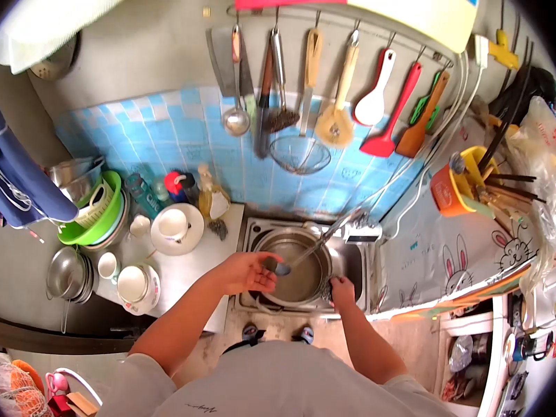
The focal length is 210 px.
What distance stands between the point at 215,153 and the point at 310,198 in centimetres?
39.2

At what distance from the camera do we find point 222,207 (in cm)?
78.3

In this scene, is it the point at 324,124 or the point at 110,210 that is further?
the point at 110,210

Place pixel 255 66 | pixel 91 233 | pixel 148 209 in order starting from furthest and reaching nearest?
pixel 148 209
pixel 91 233
pixel 255 66

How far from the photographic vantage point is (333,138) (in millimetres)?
473

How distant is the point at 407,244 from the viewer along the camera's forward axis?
63.1 cm

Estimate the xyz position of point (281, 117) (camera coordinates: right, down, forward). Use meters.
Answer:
(0.010, -0.203, 0.446)

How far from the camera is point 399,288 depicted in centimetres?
64.1

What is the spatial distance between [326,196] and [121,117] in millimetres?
759

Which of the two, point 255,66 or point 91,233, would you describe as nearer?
point 255,66

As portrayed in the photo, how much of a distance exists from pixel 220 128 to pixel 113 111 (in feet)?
1.153

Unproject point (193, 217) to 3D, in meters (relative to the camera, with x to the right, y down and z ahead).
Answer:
(-0.296, 0.030, 0.706)

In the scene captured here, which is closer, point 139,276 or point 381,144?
point 381,144

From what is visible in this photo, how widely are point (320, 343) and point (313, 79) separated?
157.5 cm

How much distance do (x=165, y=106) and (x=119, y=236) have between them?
54.4cm

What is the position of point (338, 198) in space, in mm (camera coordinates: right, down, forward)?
(228, -40, 787)

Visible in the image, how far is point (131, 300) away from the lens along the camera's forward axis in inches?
21.85

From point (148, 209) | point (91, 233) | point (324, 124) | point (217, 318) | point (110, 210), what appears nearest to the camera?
point (324, 124)

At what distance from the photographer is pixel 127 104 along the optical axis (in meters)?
0.443

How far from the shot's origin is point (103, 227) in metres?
0.553

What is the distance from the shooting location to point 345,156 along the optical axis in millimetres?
617

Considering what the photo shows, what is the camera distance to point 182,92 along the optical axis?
0.442 meters

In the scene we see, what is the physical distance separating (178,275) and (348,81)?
0.792m
